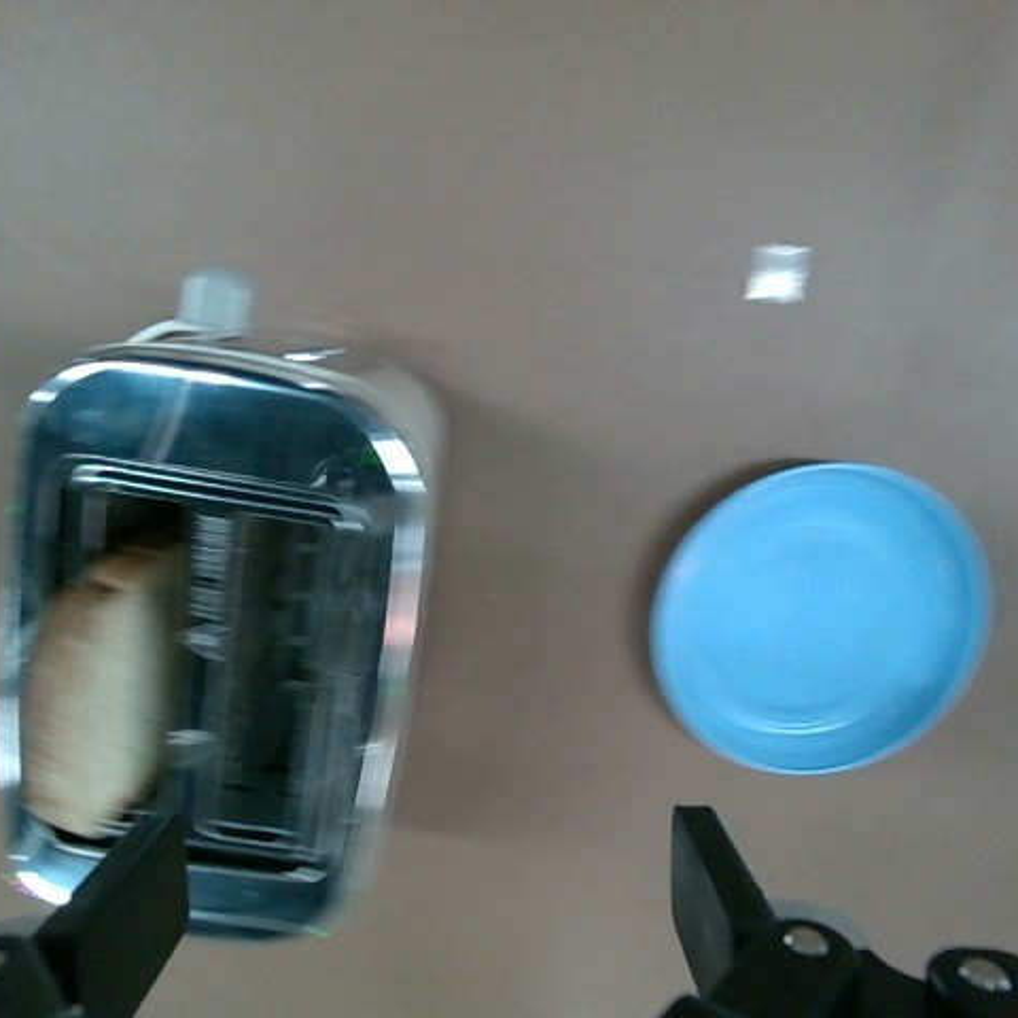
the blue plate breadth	20.6 centimeters
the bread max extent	10.5 centimeters
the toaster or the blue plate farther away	the blue plate
